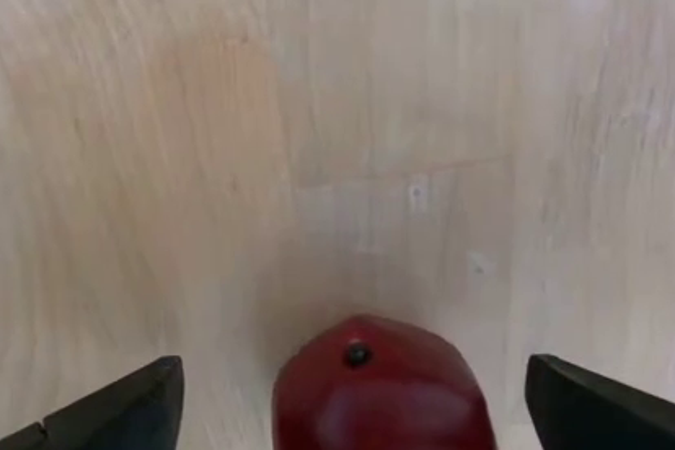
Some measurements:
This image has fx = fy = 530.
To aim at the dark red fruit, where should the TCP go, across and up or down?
Right: 5 mm; down: 5 mm
